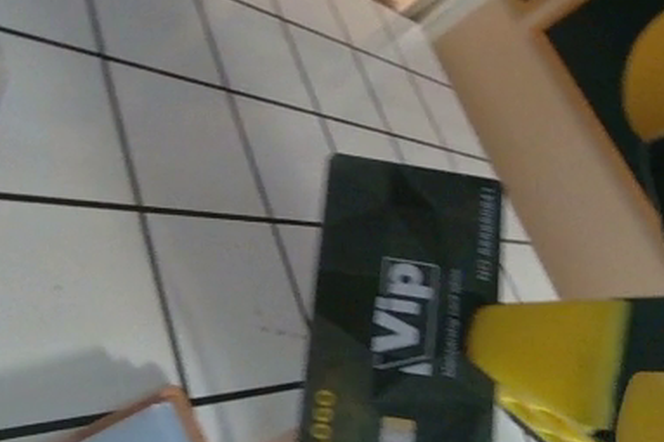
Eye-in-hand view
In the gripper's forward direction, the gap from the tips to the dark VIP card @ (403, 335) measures 77 millimeters.
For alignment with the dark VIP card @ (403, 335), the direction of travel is right.
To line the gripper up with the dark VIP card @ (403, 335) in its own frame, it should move 35 millimeters to the right and 54 millimeters down.
